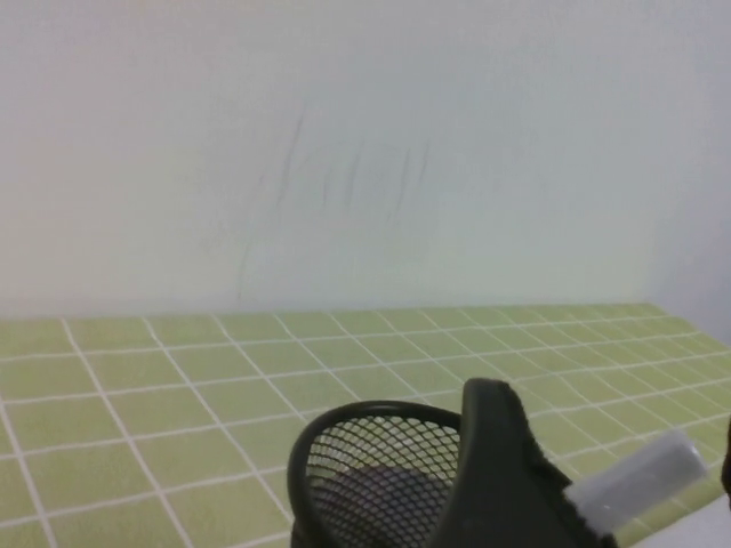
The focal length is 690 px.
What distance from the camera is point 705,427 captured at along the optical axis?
515 mm

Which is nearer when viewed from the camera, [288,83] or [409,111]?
[288,83]

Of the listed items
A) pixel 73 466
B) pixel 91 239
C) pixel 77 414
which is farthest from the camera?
pixel 91 239

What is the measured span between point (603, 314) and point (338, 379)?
1.225 ft

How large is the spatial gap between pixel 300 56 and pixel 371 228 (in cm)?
14.3

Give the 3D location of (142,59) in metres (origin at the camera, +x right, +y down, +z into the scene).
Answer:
(-0.118, -0.122, 0.381)

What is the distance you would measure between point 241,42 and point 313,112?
67 millimetres

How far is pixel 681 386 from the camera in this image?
57.9cm

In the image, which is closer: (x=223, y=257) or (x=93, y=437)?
(x=93, y=437)

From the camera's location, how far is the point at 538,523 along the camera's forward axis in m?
0.067

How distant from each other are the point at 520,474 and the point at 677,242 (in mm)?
758

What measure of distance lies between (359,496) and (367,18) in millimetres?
327

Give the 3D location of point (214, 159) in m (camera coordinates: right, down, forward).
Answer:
(-0.089, -0.077, 0.429)

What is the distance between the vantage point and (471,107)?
521mm

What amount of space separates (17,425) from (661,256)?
2.155ft

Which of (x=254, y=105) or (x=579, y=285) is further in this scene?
(x=579, y=285)

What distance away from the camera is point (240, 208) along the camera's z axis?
454 millimetres

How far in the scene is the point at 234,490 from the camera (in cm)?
31.7

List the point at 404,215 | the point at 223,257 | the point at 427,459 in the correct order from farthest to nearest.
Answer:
the point at 404,215, the point at 223,257, the point at 427,459

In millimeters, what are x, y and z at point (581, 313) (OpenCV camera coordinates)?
(221, 30, 686)

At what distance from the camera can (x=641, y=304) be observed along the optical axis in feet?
2.535

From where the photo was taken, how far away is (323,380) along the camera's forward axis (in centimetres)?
42.6

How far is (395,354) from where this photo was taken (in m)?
0.488
